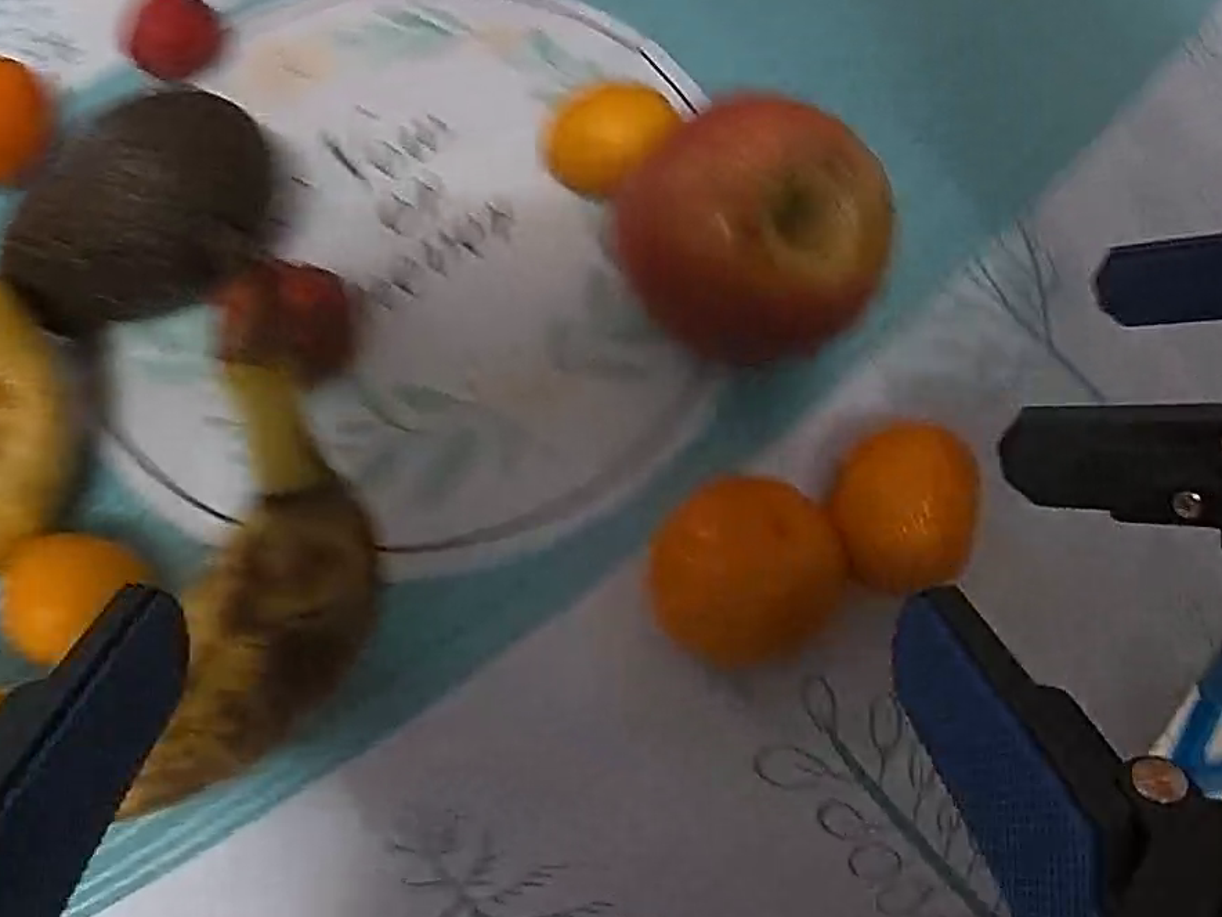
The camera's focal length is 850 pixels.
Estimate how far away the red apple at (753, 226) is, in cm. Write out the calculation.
True size ≈ 5.6 cm
Edges: (669, 138), (849, 326)
Apparent size = √((849 − 669)² + (326 − 138)²) = 260 px
Depth = focal length × true size / apparent size = 850 × 5.6 / 260 = 18.3 cm
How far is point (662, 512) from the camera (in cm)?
19.4
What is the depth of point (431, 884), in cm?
15.5
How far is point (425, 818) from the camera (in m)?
0.162
